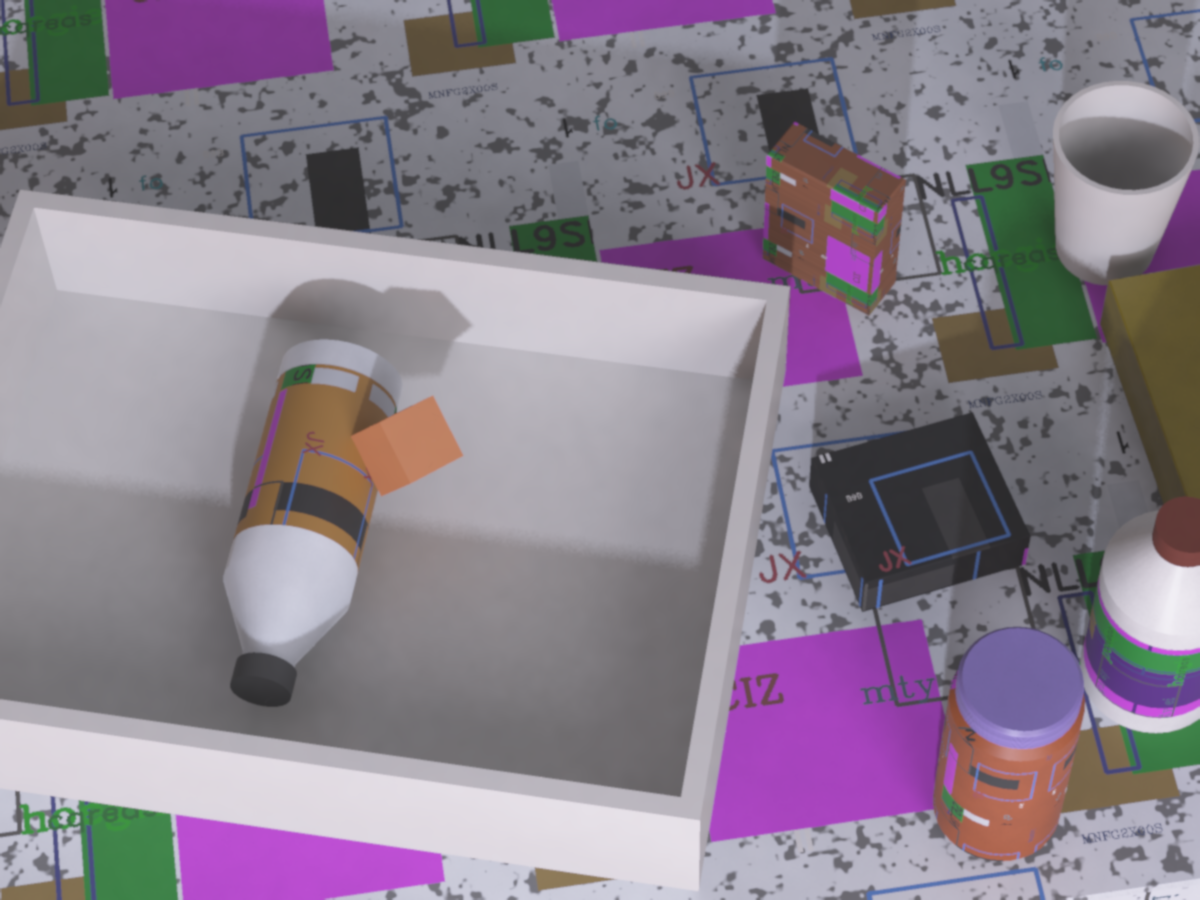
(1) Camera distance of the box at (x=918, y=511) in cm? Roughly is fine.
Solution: approx. 154 cm
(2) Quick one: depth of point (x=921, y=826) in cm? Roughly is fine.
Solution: approx. 148 cm
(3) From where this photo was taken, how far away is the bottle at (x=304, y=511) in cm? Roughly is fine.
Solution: approx. 151 cm
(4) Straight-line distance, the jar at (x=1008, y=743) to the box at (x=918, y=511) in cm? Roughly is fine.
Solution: approx. 20 cm
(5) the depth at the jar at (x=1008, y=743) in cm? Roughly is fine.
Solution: approx. 137 cm
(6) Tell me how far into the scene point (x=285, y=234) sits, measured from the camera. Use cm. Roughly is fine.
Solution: approx. 159 cm
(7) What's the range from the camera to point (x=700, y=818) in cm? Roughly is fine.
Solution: approx. 140 cm
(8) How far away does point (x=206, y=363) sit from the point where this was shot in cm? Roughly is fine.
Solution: approx. 163 cm
